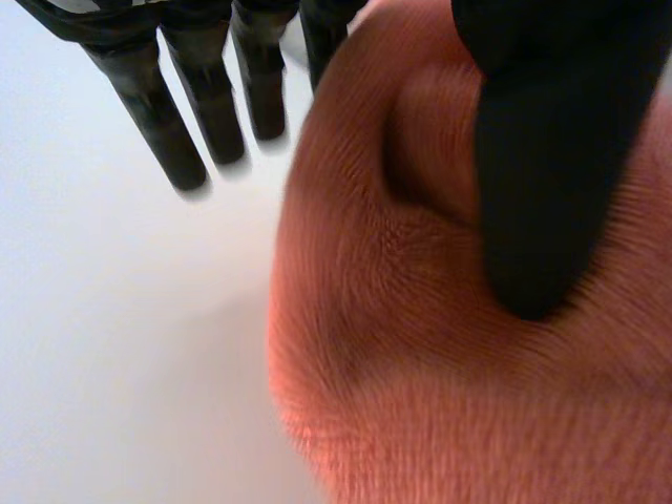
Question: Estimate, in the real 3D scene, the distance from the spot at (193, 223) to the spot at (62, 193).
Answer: Approx. 5.7 inches.

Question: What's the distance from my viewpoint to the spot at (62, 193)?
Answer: Approx. 17.3 inches.

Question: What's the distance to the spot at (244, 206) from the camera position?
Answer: Approx. 17.9 inches.

